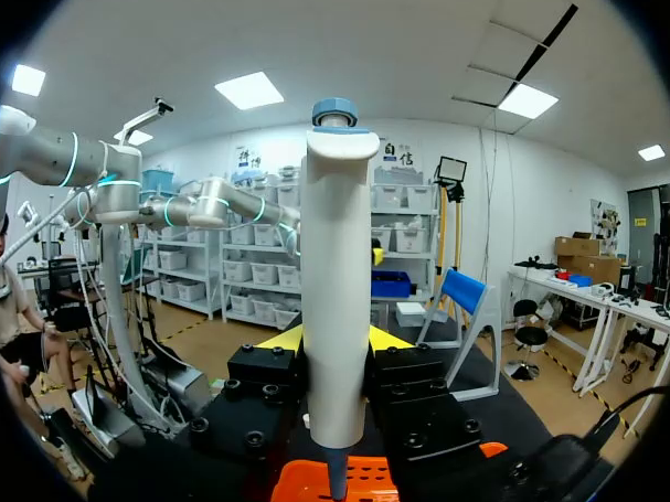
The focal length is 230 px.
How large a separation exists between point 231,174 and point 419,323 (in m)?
3.12

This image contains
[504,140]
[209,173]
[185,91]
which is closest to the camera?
[185,91]

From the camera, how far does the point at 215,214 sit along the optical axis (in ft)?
2.41

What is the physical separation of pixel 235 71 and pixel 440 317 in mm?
2518

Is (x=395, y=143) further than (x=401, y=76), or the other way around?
(x=395, y=143)

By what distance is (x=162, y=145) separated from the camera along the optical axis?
300.3cm

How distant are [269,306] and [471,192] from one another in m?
2.73

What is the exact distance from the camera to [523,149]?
226.3cm

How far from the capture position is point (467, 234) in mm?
2506

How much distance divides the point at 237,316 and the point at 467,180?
3.25 m

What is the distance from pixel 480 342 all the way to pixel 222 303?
9.999 ft

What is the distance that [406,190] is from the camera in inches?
85.85

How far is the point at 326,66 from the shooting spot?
1631 mm

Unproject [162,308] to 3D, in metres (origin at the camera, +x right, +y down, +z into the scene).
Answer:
(-2.479, 0.854, 2.616)

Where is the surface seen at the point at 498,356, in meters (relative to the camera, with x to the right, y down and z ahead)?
(0.349, 0.232, 0.371)

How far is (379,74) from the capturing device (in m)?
1.71

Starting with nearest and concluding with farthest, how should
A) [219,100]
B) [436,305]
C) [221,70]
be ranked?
[436,305]
[221,70]
[219,100]

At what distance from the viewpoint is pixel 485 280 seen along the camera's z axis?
8.135 feet

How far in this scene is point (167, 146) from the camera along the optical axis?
10.152ft

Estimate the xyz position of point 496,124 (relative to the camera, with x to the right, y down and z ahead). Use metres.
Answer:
(2.117, -1.640, 2.169)

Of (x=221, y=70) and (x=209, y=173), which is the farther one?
(x=209, y=173)

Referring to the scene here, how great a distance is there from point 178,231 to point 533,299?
16.682ft

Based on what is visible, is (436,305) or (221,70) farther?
(221,70)
